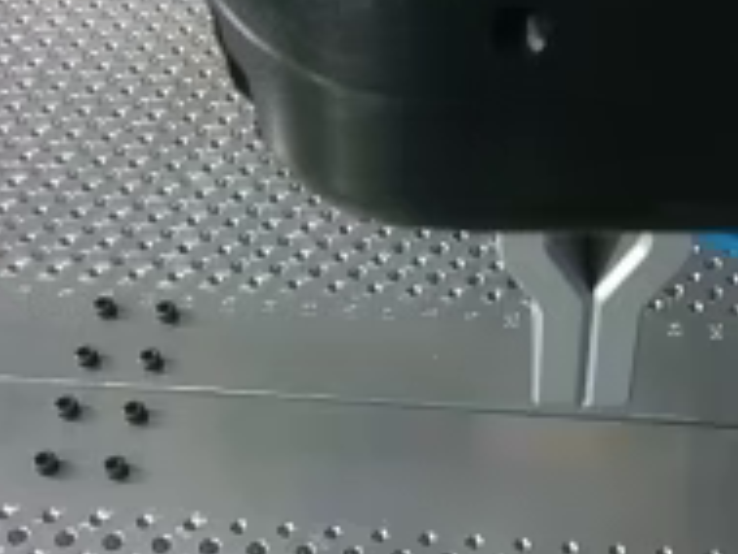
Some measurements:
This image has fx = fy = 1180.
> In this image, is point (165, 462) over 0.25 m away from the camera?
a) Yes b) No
a) Yes
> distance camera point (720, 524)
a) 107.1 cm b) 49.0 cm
b) 49.0 cm
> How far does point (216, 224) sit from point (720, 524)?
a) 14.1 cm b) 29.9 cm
b) 29.9 cm
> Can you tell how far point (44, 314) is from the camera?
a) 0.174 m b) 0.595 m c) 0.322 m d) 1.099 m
b) 0.595 m
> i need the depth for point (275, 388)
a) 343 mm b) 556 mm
b) 556 mm
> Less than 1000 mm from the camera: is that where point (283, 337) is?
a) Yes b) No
a) Yes
